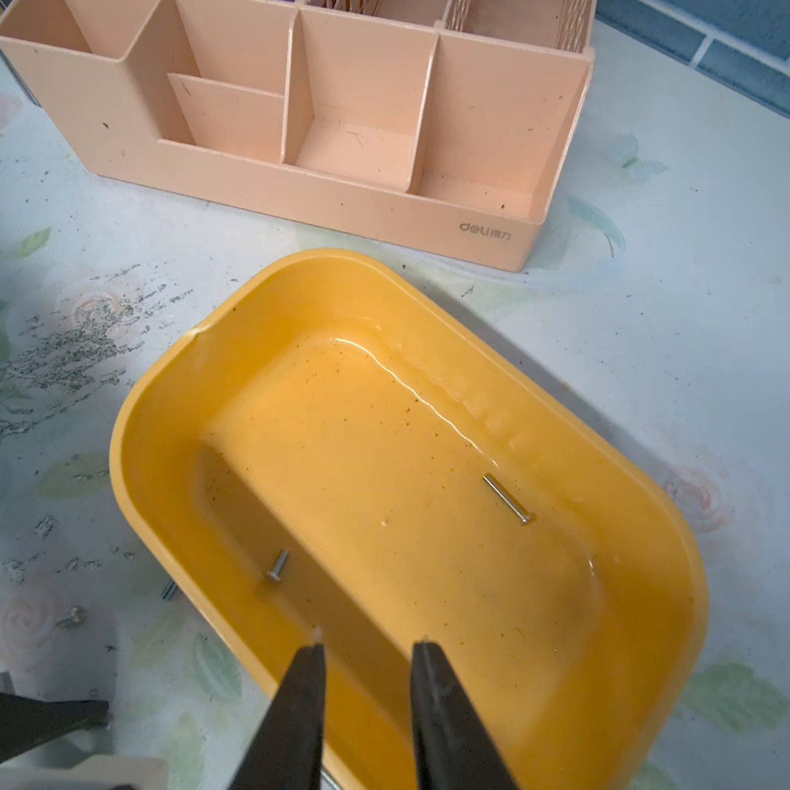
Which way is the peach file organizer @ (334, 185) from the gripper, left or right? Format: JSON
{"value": "left"}

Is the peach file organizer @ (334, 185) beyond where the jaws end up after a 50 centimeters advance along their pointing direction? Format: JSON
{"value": false}

